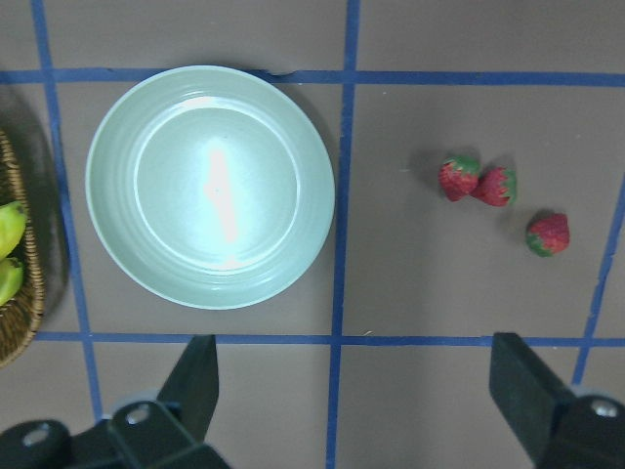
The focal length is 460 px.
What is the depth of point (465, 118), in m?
0.368
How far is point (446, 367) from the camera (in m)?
0.445
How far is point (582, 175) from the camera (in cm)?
38.3
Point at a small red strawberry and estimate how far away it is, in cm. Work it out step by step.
Position in the image: (459, 178)
Edges: (441, 186), (478, 165)
Size in the image = √((478 − 441)² + (186 − 165)²) = 43 px
Real size ≈ 3.3 cm
Depth = focal length × real size ÷ size in the image = 460 × 3.3 ÷ 43 = 35.3 cm
